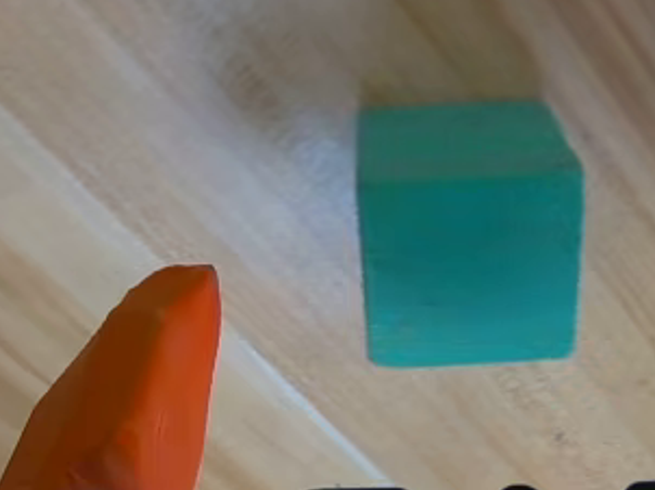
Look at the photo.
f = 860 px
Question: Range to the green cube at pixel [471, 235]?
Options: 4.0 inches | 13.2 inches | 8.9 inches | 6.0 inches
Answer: 6.0 inches

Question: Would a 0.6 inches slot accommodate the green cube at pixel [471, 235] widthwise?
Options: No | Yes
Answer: No

